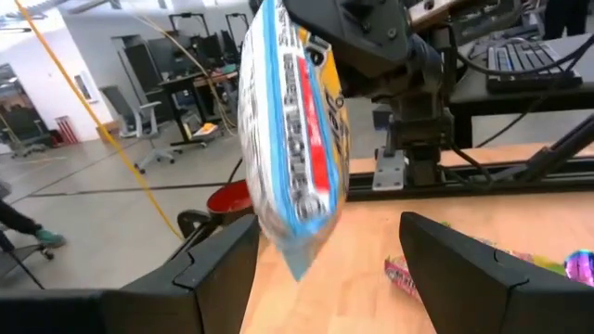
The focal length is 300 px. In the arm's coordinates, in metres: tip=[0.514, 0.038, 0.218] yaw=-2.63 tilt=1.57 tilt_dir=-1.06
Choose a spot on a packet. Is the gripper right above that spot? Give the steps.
Packet: pixel (291, 120)
Where the gripper would land: (327, 221)
Gap right in the picture: about -0.005 m
Gap up in the picture: about 0.019 m
Picture right, in the arm's axes = (cos(yaw), sin(yaw)) = (cos(-2.63), sin(-2.63)) = (-0.872, -0.490)
Picture up, in the arm's axes = (-sin(yaw), cos(yaw)) = (0.490, -0.872)
Move = gap right * picture right + gap up * picture up = -0.005 * (-0.872, -0.490) + 0.019 * (0.490, -0.872) = (0.014, -0.014) m
Goal = tip + move = (0.514, 0.038) + (0.014, -0.014) = (0.528, 0.024) m
Length of the move = sqrt(0.014^2 + (-0.014)^2) = 0.01980 m
Lined up (within 0.02 m)? 0.01980 < 0.02, so yes
